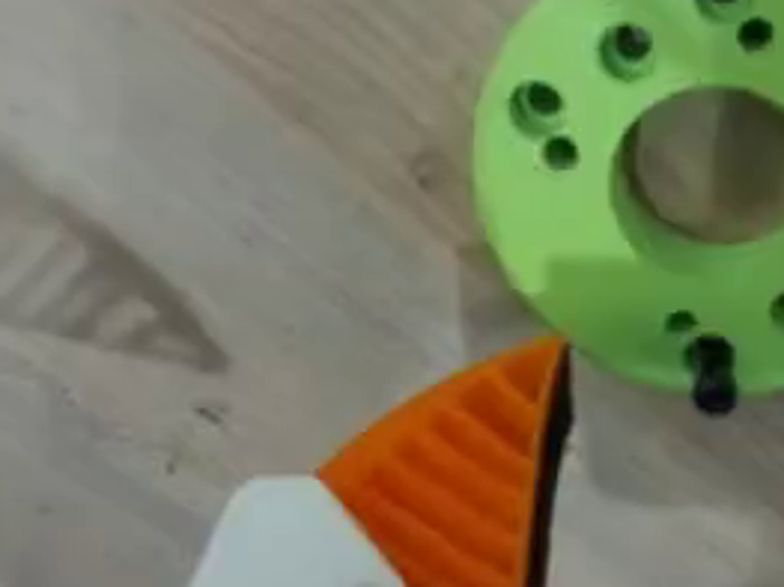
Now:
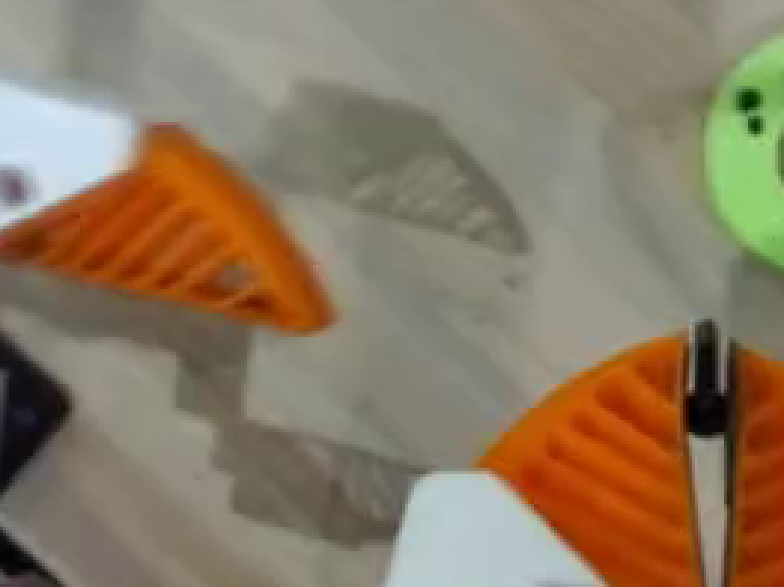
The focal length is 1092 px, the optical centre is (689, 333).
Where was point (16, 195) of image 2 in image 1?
out of view
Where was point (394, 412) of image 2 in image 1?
[74, 586]
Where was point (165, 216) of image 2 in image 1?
out of view
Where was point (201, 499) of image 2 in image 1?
out of view
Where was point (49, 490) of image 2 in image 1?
out of view
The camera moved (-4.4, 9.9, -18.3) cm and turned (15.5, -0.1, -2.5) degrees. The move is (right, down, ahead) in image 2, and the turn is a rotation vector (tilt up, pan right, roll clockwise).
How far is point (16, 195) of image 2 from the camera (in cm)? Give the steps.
Match in image 1: out of view, so can't triangulate
Depth ≈ 24.7 cm
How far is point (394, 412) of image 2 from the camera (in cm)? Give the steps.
Match in image 1: (74, 586)
Lens distortion: small
Without the rotation = (74, 586) rotated by (-15.5, 0.1, 2.5) degrees = (-6, 895)
Shift in y = 895 - 412 = 483 px
Pixels from centre = 895 - 333 = 562 px
Depth = (focal length × move down - pixels from centre × move ahead) / shift = (1092 × 9.9 - 562 × (-18.3)) / 483 = (10810.8 - (-10284.6)) / 483 = 21095.4 / 483 = 43.7 cm
